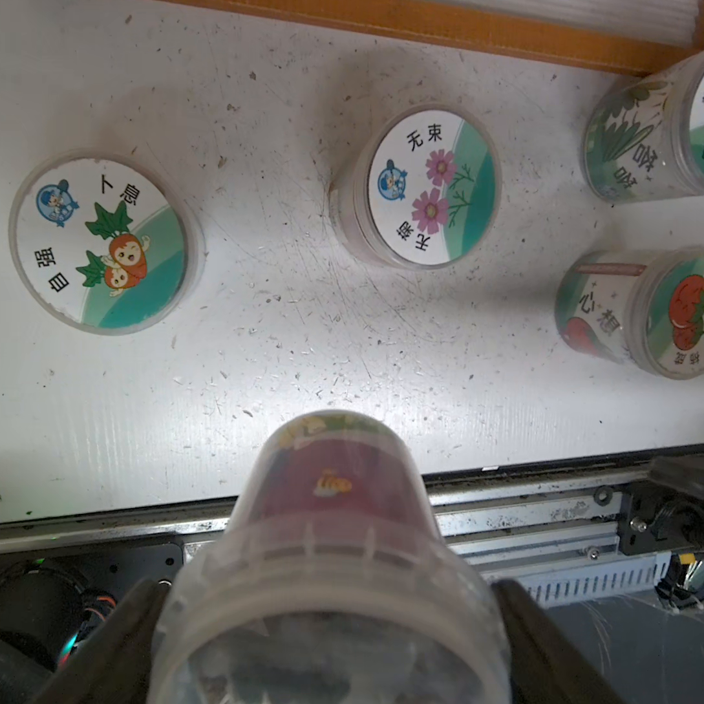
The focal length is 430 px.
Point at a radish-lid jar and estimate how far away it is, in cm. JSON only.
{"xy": [104, 242], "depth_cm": 21.0}
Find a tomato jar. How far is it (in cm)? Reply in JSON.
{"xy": [651, 313], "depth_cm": 28.1}
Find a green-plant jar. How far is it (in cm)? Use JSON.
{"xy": [684, 117], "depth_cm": 26.4}
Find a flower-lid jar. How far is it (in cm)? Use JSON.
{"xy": [430, 188], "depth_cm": 23.7}
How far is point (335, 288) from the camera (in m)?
0.33
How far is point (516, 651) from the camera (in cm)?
7.7
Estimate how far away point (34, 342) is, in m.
0.29
